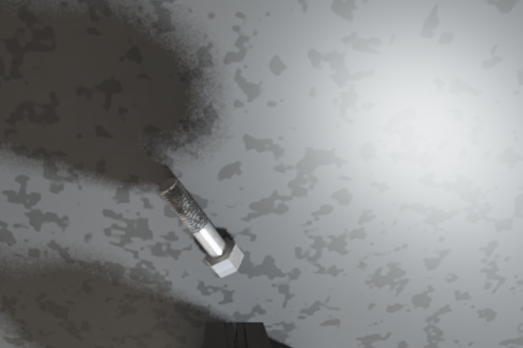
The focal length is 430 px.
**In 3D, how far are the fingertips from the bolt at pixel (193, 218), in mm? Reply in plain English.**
The distance separating the bolt at pixel (193, 218) from the fingertips is 43 mm.

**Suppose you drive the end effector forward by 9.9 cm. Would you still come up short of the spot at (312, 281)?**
No.

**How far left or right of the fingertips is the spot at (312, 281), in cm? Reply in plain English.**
Measured left/right from the fingertips, the spot at (312, 281) sits 4 cm right.

